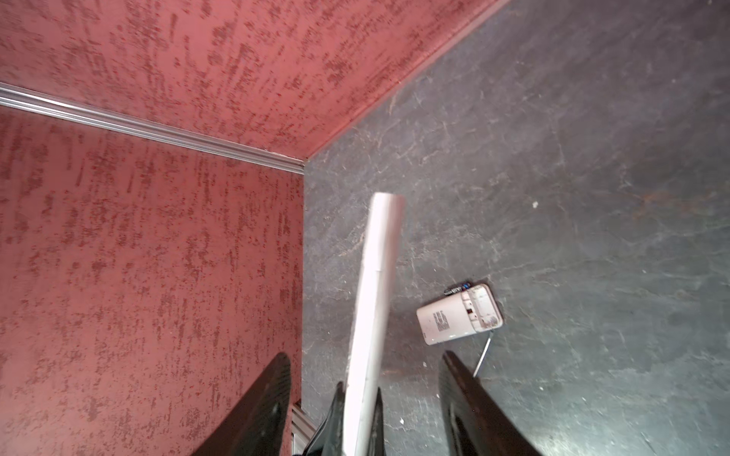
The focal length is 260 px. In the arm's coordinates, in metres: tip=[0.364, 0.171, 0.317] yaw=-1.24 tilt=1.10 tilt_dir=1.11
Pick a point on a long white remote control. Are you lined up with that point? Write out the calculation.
Long white remote control: at (376, 276)
Where the gripper would land if lowered vertically: (589, 311)
Offset right in the picture ~ -0.019 m
Offset up in the picture ~ 0.031 m
Picture right, in the arm's axes = (cos(yaw), sin(yaw)) = (cos(-1.24), sin(-1.24)) = (0.325, -0.946)
Picture up, in the arm's axes = (-sin(yaw), cos(yaw)) = (0.946, 0.325)
Move = offset right * picture right + offset up * picture up = -0.019 * (0.325, -0.946) + 0.031 * (0.946, 0.325) = (0.023, 0.028) m
Target = tip + move = (0.364, 0.171) + (0.023, 0.028) = (0.387, 0.199) m
Length of the move = sqrt(0.023**2 + 0.028**2) = 0.036 m
Lined up (within 0.02 m)? 0.036 >= 0.02, so no
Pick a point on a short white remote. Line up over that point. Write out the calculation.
Short white remote: at (451, 320)
Where the gripper would land if lowered vertically: (589, 311)
Offset right in the picture ~ -0.156 m
Offset up in the picture ~ -0.024 m
Picture right, in the arm's axes = (cos(yaw), sin(yaw)) = (cos(-1.24), sin(-1.24)) = (0.325, -0.946)
Picture up, in the arm's axes = (-sin(yaw), cos(yaw)) = (0.946, 0.325)
Move = offset right * picture right + offset up * picture up = -0.156 * (0.325, -0.946) + (-0.024) * (0.946, 0.325) = (-0.073, 0.140) m
Target = tip + move = (0.364, 0.171) + (-0.073, 0.140) = (0.291, 0.311) m
Length of the move = sqrt((-0.073)**2 + 0.140**2) = 0.158 m
Lined up before moving (within 0.02 m)? 0.158 >= 0.02, so no
